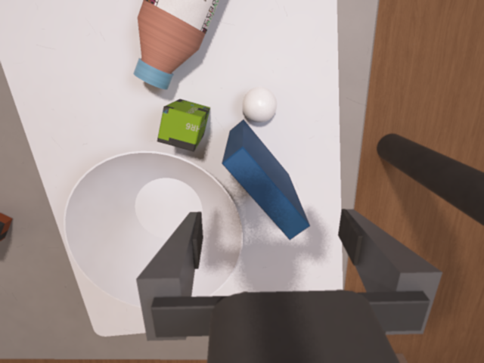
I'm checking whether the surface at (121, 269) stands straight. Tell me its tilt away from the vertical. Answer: 35°
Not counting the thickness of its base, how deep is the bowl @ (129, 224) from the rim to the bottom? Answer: 6 centimetres
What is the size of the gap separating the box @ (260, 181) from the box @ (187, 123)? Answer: 2 centimetres
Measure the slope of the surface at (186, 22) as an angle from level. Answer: 32°
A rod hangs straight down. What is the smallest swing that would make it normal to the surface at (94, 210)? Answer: 55°
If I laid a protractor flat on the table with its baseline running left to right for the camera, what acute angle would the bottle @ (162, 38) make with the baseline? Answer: 63°
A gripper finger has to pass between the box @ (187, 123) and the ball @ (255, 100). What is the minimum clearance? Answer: 3 centimetres
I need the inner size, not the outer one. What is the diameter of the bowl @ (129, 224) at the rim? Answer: 15 centimetres
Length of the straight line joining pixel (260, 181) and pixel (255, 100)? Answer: 9 centimetres
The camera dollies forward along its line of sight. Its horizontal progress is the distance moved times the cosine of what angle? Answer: 70°
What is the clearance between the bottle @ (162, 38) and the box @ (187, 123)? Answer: 1 centimetre
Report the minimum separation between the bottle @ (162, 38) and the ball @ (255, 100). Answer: 5 centimetres
